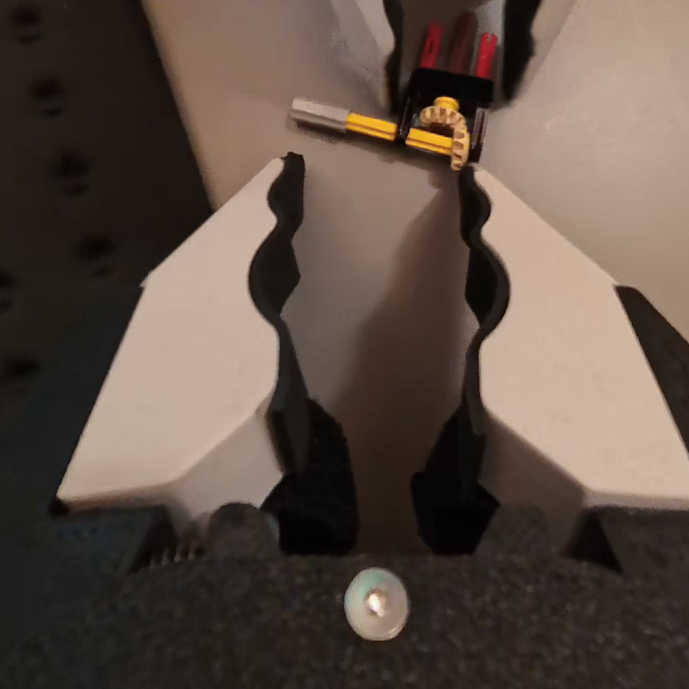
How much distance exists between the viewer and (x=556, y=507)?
0.225ft

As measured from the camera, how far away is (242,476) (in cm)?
7.4

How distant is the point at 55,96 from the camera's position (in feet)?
0.439

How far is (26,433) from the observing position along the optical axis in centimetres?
7.7

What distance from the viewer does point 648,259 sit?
146mm

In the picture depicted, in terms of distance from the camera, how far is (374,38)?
11.9 centimetres

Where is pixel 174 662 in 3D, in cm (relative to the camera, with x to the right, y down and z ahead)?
(-1.4, 2.5, 5.4)

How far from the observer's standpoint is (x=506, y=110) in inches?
5.72

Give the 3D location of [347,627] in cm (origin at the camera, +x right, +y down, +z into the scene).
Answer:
(0.1, 2.4, 5.5)

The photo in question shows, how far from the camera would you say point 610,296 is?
0.088 metres

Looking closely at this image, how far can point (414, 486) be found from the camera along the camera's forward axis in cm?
15.4
